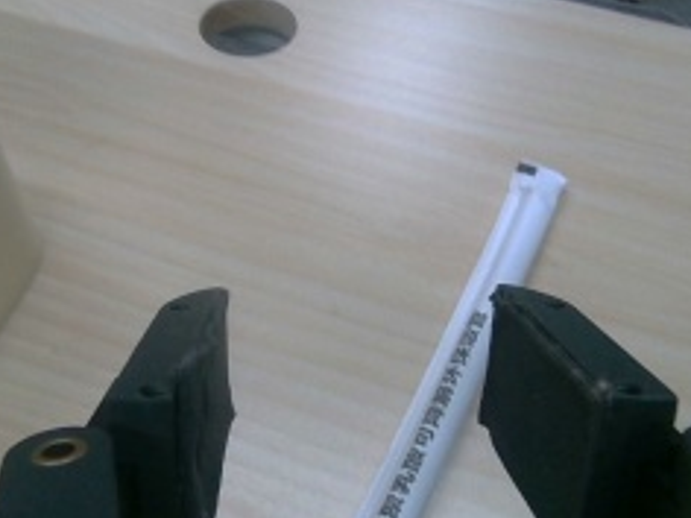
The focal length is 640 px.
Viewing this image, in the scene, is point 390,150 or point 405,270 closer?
point 405,270

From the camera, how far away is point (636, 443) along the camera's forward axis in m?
0.070

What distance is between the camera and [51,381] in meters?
0.212

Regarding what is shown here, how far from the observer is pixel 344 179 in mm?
275

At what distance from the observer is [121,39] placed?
31.4 centimetres

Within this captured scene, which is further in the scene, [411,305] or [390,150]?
[390,150]

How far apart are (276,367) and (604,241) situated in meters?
0.144

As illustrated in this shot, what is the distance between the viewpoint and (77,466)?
6.1 centimetres

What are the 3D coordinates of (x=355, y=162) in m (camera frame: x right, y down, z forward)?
(0.004, -0.042, 0.280)

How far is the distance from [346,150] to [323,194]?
2.8 cm

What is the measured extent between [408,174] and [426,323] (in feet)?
0.239

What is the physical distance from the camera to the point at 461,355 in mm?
225

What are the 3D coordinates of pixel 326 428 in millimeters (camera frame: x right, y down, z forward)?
(-7, 57, 213)

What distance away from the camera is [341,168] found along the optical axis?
0.278m

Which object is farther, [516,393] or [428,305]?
[428,305]

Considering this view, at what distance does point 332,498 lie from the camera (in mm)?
200

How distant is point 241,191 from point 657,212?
0.576 feet

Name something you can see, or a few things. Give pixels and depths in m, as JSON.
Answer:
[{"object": "straw", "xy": [443, 408], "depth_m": 0.217}]
